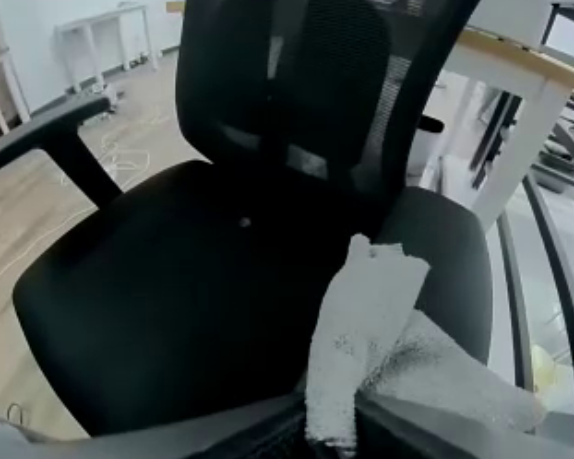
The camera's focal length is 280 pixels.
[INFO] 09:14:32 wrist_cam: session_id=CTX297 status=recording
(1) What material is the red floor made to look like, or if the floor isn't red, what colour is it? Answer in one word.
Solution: Brown
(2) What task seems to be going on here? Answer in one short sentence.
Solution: A gripper seems to be handling a cloth at an office chair, perhaps to wipe the seat.
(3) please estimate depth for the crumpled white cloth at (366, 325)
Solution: Approx. 10.7 cm
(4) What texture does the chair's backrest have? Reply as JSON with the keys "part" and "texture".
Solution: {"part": "backrest", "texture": "mesh"}
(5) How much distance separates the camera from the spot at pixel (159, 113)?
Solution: Approx. 200.7 cm
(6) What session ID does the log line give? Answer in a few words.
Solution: CTX297
